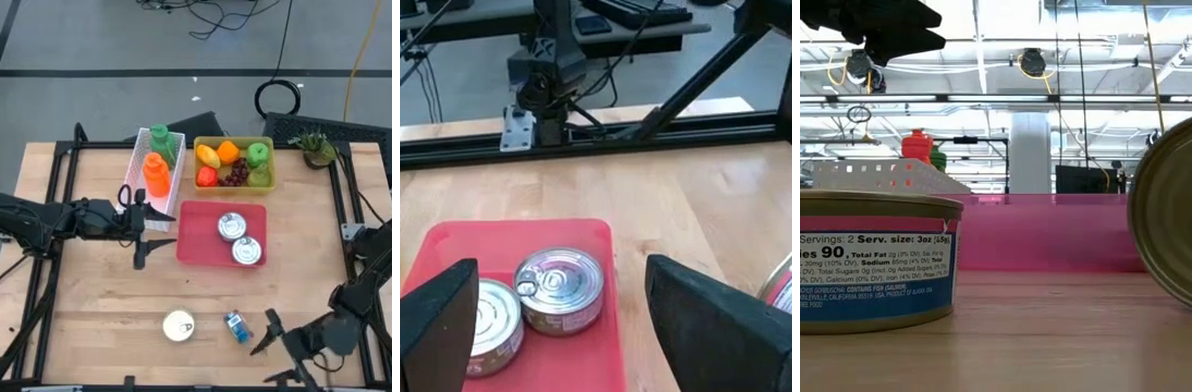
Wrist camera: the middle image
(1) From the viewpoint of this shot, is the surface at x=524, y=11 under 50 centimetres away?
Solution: No
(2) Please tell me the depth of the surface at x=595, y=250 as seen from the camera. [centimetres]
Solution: Depth: 41.4 centimetres.
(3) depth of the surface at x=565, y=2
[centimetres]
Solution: Around 53.0 centimetres.
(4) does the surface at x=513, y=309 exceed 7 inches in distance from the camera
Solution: Yes
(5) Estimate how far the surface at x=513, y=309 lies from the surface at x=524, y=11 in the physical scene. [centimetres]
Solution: Around 84.7 centimetres, point to point.
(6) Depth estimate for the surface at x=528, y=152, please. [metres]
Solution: Its depth is about 0.623 metres.
